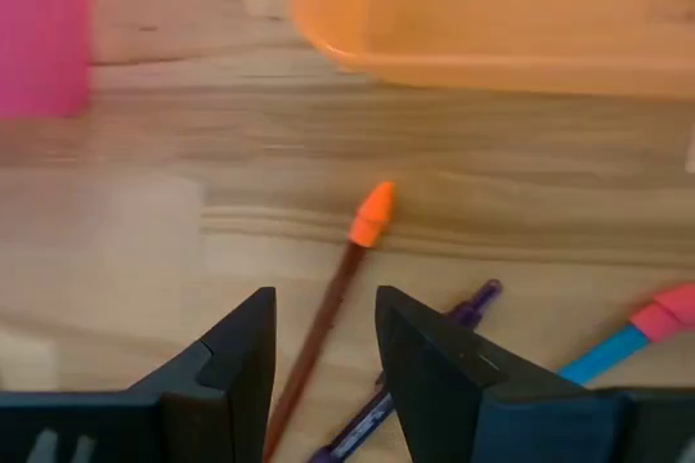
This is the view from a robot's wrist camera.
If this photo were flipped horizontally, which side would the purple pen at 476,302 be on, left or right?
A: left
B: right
A

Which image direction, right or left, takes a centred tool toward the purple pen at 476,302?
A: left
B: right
B

